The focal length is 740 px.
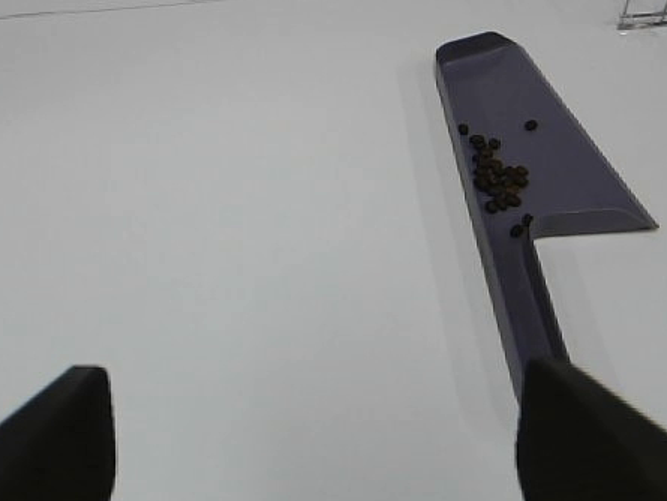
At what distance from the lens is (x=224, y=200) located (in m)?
0.515

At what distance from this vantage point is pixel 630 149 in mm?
538

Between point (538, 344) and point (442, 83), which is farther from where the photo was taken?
point (442, 83)

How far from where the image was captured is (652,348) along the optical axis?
42.8cm

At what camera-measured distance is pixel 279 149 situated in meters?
0.548

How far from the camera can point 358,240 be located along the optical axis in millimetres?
487

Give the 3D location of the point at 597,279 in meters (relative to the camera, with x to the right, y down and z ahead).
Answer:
(0.161, 0.018, 0.461)

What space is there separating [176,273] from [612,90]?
1.194ft

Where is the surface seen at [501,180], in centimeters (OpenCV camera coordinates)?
(11.6, -4.8, 51.4)

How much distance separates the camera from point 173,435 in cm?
40.0

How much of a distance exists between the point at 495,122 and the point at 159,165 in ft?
0.828

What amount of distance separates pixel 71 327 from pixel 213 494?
0.143m

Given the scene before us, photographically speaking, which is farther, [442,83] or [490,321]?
[442,83]

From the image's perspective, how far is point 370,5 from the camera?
670 millimetres

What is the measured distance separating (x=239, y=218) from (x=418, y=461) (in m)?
0.205

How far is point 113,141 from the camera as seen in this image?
1.833 ft

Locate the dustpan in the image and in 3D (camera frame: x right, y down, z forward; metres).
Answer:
(555, 185), at (0.152, -0.045, 0.513)
